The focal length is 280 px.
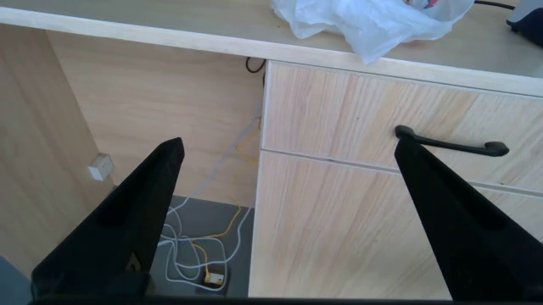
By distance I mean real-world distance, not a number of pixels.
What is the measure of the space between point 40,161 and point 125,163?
328mm

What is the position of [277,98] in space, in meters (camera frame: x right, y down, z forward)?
(0.008, -0.066, 0.318)

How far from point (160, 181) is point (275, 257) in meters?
0.521

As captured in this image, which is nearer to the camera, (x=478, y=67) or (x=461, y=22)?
(x=478, y=67)

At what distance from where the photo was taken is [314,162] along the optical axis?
37.6 centimetres

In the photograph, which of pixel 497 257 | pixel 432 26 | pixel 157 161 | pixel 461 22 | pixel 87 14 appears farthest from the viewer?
pixel 461 22

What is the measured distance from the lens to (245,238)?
116.6cm

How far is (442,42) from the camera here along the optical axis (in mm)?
322

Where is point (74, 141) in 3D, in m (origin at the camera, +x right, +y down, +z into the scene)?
(-0.736, -0.055, 1.028)

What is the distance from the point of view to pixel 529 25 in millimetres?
367

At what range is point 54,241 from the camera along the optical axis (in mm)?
1060

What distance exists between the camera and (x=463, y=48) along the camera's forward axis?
0.312m

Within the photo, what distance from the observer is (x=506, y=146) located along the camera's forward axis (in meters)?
0.318

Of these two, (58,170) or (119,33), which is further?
(58,170)

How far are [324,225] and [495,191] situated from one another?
0.801 feet

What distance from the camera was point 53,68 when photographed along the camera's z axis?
0.889 metres

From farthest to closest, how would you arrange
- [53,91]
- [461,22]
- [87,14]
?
[53,91] > [461,22] > [87,14]

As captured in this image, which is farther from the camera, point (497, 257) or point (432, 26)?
point (432, 26)

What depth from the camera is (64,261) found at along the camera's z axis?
6.6 centimetres

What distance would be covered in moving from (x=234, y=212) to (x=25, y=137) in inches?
30.60

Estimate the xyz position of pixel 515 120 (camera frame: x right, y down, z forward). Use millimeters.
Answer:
(262, -39, 295)

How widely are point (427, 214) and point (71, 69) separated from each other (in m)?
1.138
